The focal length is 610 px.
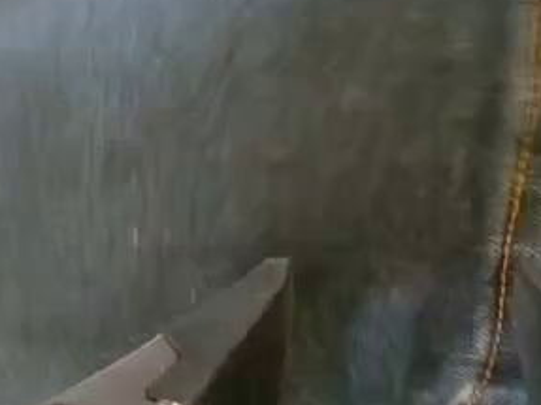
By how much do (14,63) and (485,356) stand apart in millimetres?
109

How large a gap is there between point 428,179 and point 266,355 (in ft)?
0.146

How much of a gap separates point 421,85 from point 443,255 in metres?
0.031

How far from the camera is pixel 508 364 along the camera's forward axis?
0.340 feet

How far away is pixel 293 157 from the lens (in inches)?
4.50

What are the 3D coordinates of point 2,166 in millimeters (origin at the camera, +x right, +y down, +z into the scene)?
(-55, -7, 131)

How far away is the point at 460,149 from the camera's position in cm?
10.7

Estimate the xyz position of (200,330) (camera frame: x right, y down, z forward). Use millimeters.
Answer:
(-8, 16, 77)

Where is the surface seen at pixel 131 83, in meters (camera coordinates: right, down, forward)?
(-0.027, -0.023, 0.122)

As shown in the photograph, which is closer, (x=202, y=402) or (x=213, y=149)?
(x=202, y=402)

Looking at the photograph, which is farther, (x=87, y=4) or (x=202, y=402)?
(x=87, y=4)

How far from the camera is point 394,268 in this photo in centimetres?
11.2

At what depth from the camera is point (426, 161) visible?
0.109 meters

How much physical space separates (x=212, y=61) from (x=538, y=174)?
64 mm

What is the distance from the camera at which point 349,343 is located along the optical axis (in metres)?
0.114

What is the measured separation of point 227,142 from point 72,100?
0.034 metres

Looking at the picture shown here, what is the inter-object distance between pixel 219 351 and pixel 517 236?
0.061 m

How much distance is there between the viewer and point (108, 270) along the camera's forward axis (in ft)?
0.413

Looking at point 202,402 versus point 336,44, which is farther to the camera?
point 336,44

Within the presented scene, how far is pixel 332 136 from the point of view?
112 millimetres

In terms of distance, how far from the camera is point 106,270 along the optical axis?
0.126 m
